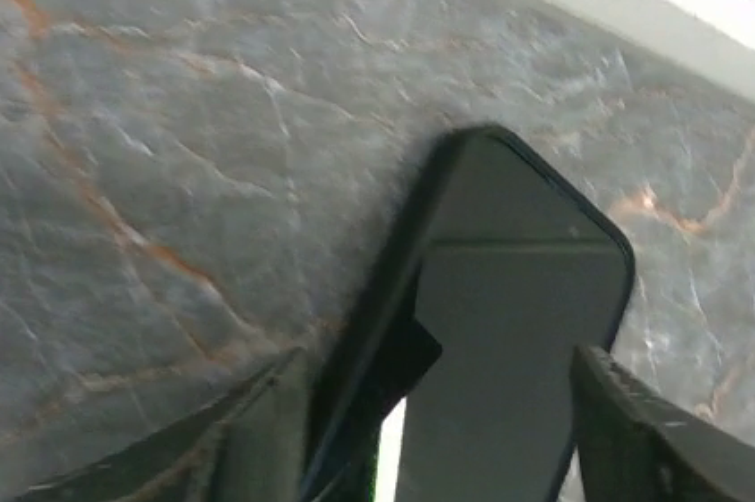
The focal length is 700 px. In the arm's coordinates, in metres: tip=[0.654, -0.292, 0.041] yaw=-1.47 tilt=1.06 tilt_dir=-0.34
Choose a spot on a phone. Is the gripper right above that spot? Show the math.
Phone: pixel (442, 445)
Going straight down, the gripper lands at: (390, 358)
Offset right in the picture ≈ 0.017 m
Offset up in the picture ≈ -0.023 m
Picture right, in the arm's axes = (cos(yaw), sin(yaw)) = (cos(-1.47), sin(-1.47)) = (0.101, -0.995)
Picture up, in the arm's axes = (-sin(yaw), cos(yaw)) = (0.995, 0.101)
Move = offset right · picture right + offset up · picture up = 0.017 · (0.101, -0.995) + (-0.023) · (0.995, 0.101) = (-0.021, -0.019) m
Goal = tip + move = (0.654, -0.292) + (-0.021, -0.019) = (0.633, -0.311) m
Distance to move = √((-0.021)² + (-0.019)²) = 0.028 m
Lined up (within 0.02 m)? 0.028 ≥ 0.02, so no
